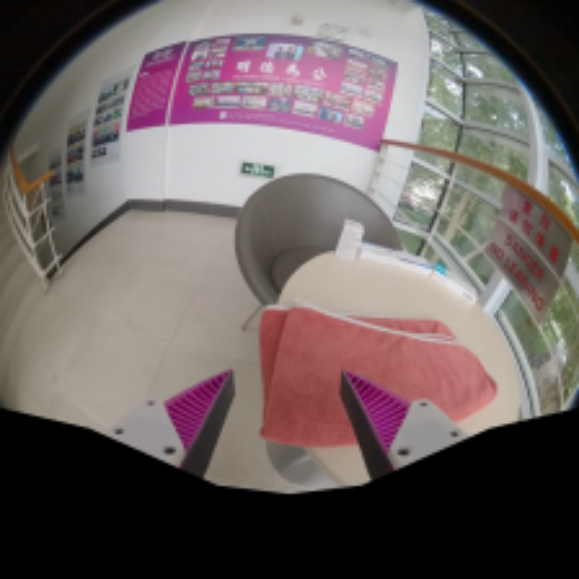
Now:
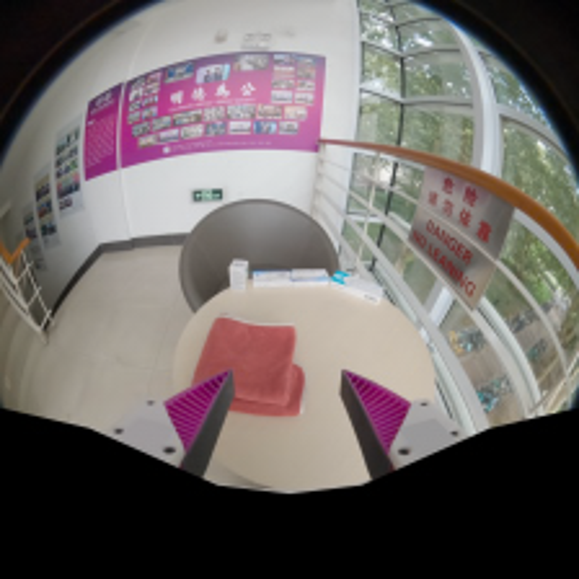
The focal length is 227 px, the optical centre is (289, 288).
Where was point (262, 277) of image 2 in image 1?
[369, 249]
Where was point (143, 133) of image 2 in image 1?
[201, 93]
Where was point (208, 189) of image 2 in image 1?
[259, 164]
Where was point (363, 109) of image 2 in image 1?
[425, 122]
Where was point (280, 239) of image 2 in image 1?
hidden
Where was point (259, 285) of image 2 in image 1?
[367, 257]
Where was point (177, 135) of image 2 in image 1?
[237, 103]
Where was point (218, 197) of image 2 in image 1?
[268, 174]
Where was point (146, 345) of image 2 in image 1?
[165, 312]
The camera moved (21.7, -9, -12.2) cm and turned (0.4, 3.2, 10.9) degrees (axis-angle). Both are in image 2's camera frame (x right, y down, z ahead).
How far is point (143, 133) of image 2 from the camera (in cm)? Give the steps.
Match in image 1: (201, 93)
Lens distortion: too large to triangulate
Depth: about 151.3 cm
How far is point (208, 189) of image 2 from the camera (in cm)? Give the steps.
Match in image 1: (259, 164)
Lens distortion: too large to triangulate
Depth: about 208.7 cm
